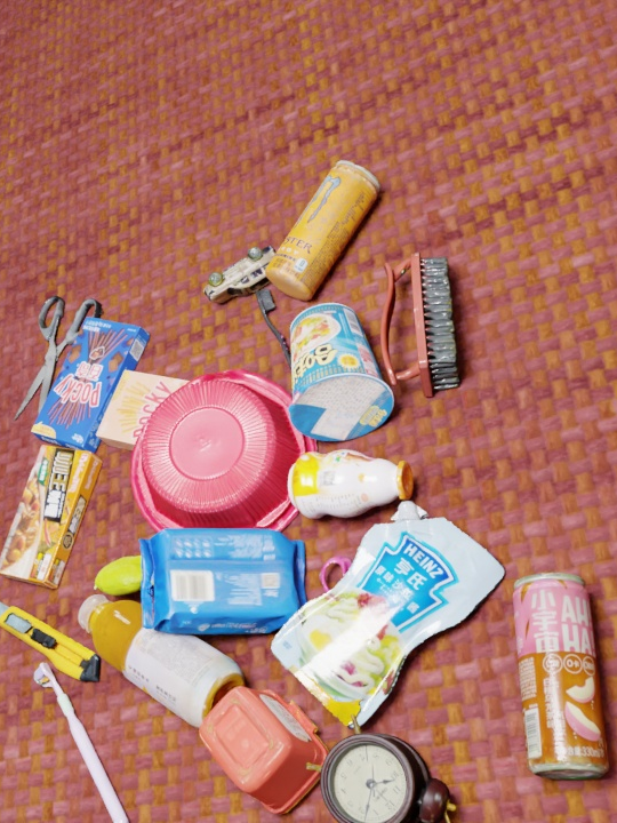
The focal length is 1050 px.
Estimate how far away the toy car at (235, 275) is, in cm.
115.0
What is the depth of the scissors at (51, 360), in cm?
127.5
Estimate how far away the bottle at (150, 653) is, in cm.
98.5
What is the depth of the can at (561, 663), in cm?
80.2
